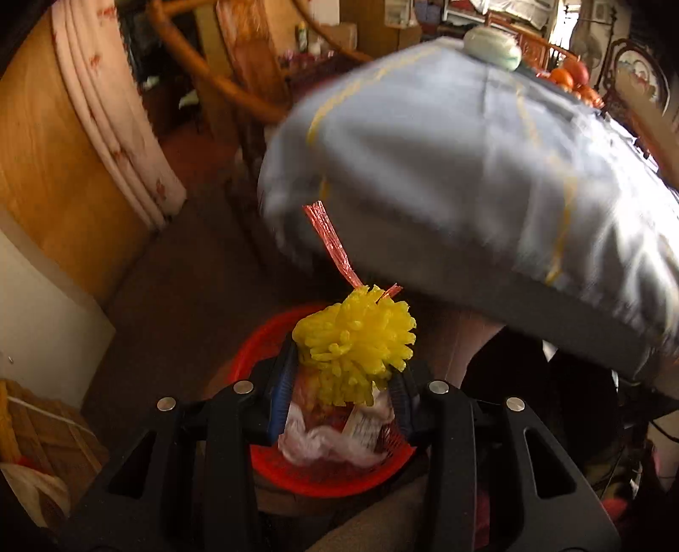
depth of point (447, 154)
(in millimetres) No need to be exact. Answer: roughly 116 mm
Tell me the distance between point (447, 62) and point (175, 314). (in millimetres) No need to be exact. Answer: roughly 1163 mm
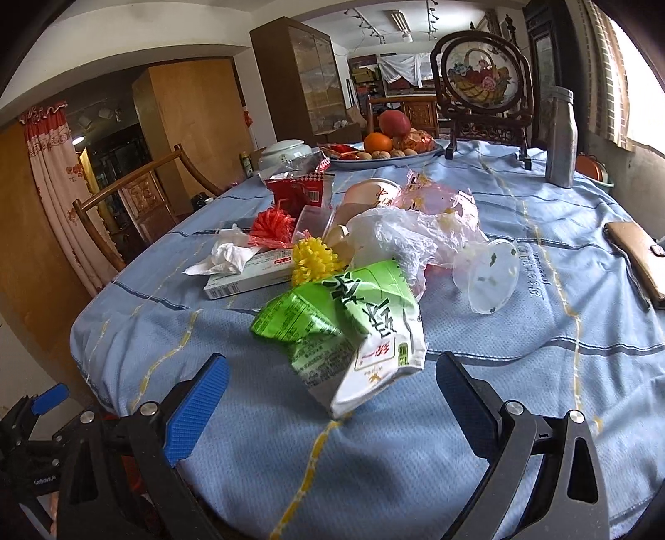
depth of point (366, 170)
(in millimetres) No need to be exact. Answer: roughly 517 mm
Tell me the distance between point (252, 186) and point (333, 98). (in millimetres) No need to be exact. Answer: roughly 2776 mm
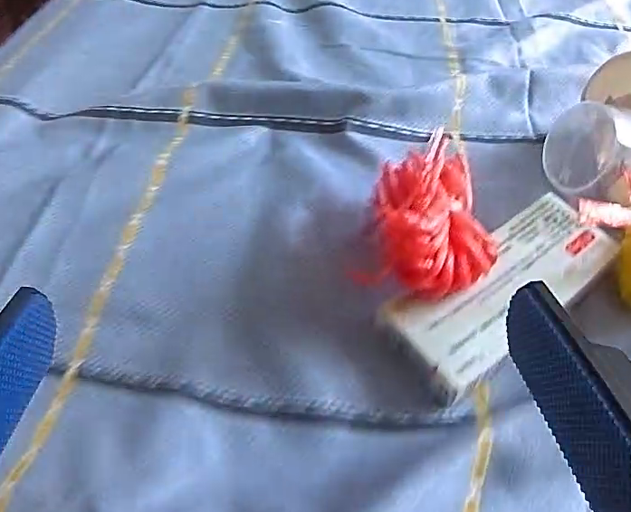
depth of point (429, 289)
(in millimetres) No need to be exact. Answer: roughly 198 mm
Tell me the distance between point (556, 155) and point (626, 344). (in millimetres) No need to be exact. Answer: roughly 90 mm
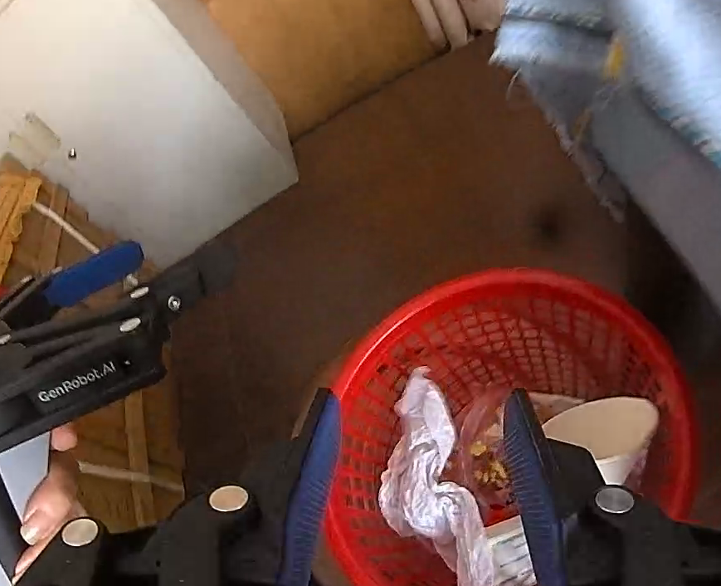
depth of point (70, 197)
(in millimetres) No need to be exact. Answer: roughly 1108 mm
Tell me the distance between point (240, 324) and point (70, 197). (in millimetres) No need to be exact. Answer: roughly 542 mm
